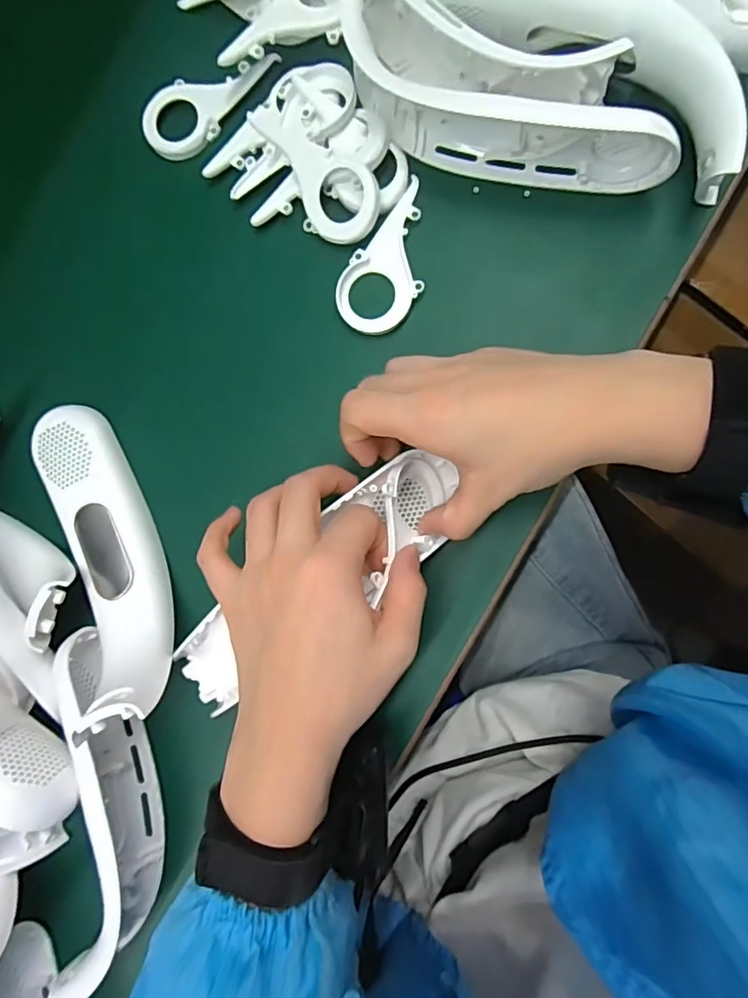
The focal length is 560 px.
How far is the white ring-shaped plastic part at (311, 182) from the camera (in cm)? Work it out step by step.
Edges: (267, 110), (344, 244)
Actual size ≈ 9.2 cm
Size in the image = √((344 - 267)² + (244 - 110)²) = 155 px
Distance = focal length · actual size / size in the image = 560 · 9.2 / 155 = 33.2 cm
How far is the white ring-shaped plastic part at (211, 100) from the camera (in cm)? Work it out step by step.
Edges: (167, 160), (274, 53)
Actual size ≈ 9.5 cm
Size in the image = √((274 - 167)² + (160 - 53)²) = 151 px
Distance = focal length · actual size / size in the image = 560 · 9.5 / 151 = 35.2 cm
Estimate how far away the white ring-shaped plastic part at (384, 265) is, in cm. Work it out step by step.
Edges: (419, 185), (335, 303)
Actual size ≈ 8.5 cm
Size in the image = √((419 - 335)² + (303 - 185)²) = 145 px
Distance = focal length · actual size / size in the image = 560 · 8.5 / 145 = 32.8 cm
